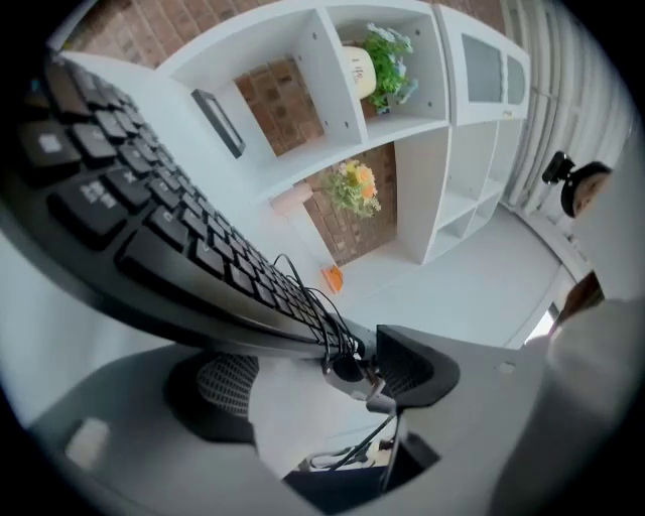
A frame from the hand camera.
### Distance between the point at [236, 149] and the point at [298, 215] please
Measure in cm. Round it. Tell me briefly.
Roughly 36 cm in a straight line.

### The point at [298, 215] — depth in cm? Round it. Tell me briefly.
It's roughly 59 cm from the lens.

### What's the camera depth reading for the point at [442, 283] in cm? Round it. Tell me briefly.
Approximately 69 cm.

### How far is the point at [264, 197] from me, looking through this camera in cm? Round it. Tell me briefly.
27 cm, roughly.

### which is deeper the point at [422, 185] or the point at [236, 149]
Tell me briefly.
The point at [422, 185] is farther.

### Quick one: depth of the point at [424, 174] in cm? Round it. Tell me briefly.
Around 44 cm.

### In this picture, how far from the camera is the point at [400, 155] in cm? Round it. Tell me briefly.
About 49 cm from the camera.

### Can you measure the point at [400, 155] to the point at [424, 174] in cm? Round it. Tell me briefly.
Just about 13 cm.

